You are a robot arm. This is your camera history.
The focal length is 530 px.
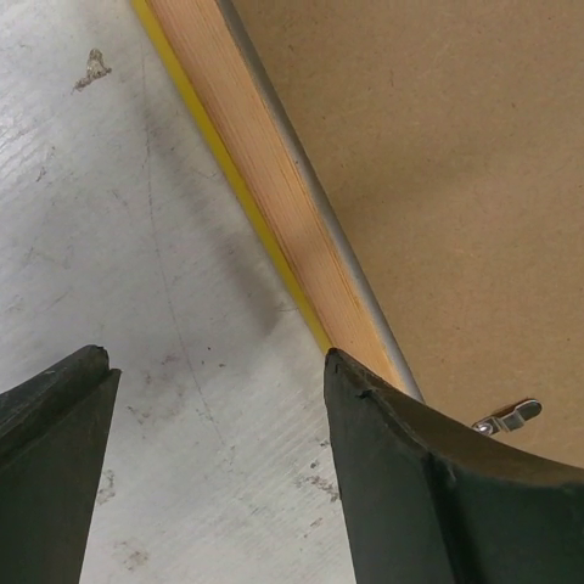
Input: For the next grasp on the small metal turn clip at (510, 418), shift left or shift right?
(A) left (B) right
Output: (B)
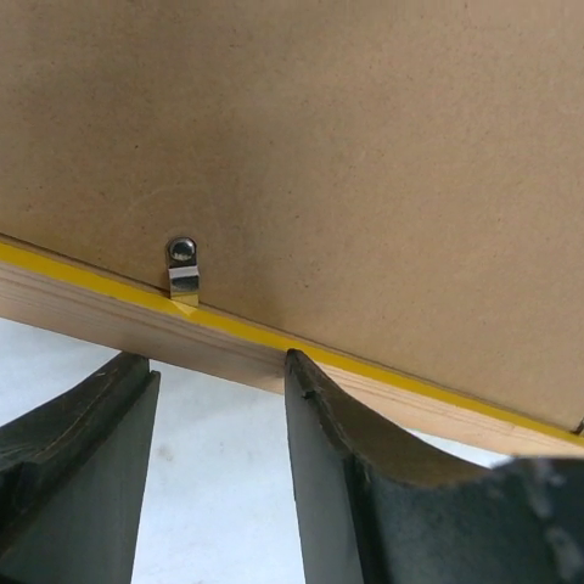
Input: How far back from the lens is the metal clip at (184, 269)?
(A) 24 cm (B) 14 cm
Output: (B)
